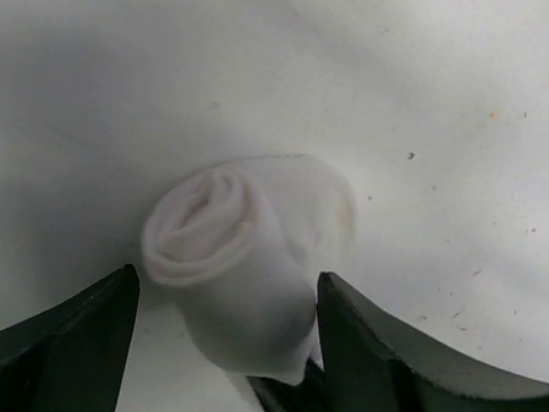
[request] Can the hand, opened 50 millimeters, get around the small roll at [213, 241]? Yes or no?
[reply] Yes.
[request] How long is the small roll at [213, 241] at its longest point? (Unit: mm) No need to be exact. Reply in plain English.
[reply] The physical length of the small roll at [213, 241] comes to roughly 70 millimeters.
[request] The small roll at [213, 241] — depth? (Unit: mm) No need to be exact. Reply in plain English.
[reply] The small roll at [213, 241] has a depth from the camera of 140 millimeters.
